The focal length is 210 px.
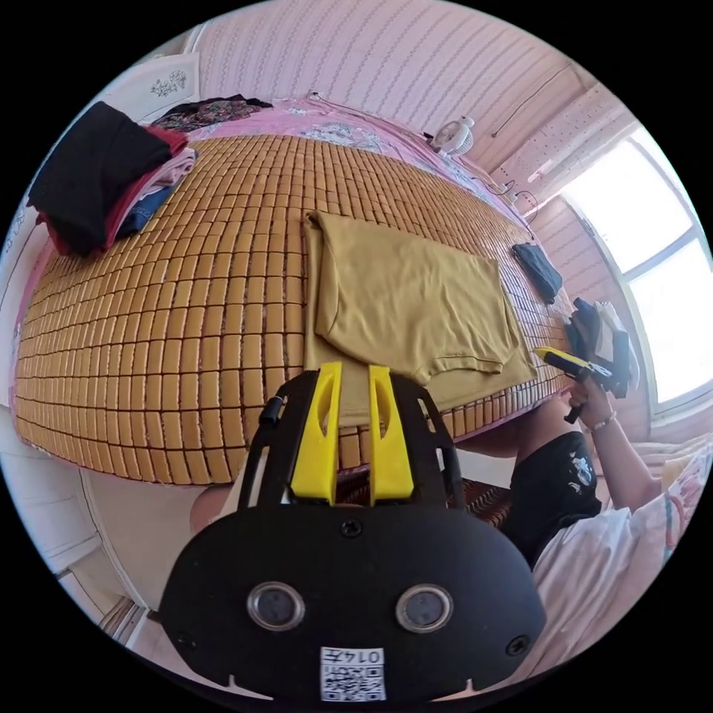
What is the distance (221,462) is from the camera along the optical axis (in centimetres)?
16.5

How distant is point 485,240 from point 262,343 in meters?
0.630

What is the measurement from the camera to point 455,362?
0.947 ft

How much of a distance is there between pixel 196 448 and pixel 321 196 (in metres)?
0.422

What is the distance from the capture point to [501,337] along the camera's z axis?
0.353 meters

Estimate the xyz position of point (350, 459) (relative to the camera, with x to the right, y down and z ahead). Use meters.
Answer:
(-0.009, 0.100, 0.209)

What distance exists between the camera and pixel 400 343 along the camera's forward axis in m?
0.263

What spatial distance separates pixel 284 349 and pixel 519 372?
423 millimetres

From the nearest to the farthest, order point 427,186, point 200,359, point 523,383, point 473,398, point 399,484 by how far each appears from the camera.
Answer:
point 399,484
point 200,359
point 473,398
point 523,383
point 427,186

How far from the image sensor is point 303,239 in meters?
0.260

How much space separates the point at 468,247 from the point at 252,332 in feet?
1.639

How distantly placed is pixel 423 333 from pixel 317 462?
0.250 metres

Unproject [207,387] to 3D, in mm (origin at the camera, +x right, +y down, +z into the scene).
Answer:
(-150, 23, 177)

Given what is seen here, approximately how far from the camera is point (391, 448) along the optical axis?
0.242 feet

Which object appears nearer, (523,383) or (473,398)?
(473,398)

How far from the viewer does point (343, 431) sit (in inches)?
8.31

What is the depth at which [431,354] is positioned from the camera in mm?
277

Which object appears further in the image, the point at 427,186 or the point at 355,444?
the point at 427,186

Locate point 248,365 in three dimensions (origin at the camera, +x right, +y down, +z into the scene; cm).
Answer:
(-11.1, 0.1, 19.5)

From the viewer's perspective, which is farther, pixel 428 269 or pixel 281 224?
pixel 428 269

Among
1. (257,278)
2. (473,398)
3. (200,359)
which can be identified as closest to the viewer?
(200,359)

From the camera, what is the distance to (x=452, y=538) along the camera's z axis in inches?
1.63

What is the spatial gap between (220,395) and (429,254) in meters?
0.396
